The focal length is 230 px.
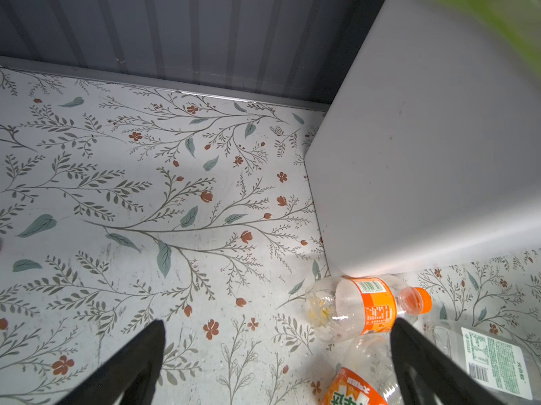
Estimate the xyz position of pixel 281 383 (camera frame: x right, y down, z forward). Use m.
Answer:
(0.012, 0.180, 0.241)

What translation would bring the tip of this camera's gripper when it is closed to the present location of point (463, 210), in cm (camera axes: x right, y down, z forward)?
(11.9, -4.6, 4.4)

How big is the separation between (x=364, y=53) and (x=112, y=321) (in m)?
0.352

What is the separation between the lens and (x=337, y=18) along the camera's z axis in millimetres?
348

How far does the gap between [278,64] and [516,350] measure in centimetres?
52.0

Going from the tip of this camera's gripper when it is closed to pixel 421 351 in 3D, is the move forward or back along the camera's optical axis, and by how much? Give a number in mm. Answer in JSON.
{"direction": "back", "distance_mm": 22}

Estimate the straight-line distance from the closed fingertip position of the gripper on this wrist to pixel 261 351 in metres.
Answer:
0.185

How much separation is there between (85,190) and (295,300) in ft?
0.914

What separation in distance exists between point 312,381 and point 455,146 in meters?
0.253

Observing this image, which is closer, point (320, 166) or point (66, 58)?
point (320, 166)

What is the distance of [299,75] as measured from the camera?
1.409 feet

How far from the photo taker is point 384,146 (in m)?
0.202

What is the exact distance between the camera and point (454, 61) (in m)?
0.140

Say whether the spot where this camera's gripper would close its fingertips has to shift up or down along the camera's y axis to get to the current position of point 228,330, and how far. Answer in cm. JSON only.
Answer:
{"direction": "down", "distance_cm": 8.0}

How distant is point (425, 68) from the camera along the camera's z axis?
16.0 centimetres

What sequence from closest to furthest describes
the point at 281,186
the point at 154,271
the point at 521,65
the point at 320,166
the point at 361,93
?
1. the point at 521,65
2. the point at 361,93
3. the point at 154,271
4. the point at 320,166
5. the point at 281,186

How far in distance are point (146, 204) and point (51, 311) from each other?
126 mm

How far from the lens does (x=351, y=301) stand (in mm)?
239

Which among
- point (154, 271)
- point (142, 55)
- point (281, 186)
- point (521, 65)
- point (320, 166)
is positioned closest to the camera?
point (521, 65)

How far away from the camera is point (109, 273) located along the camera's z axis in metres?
0.245

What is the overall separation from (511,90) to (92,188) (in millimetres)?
376

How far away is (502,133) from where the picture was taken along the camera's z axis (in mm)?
117

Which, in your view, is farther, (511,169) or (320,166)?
(320,166)

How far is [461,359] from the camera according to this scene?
258 mm

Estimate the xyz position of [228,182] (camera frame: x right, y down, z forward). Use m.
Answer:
(-0.060, -0.027, 0.326)

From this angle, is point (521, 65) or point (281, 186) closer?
point (521, 65)

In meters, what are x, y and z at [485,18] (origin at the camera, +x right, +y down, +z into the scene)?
(0.120, -0.096, 0.123)
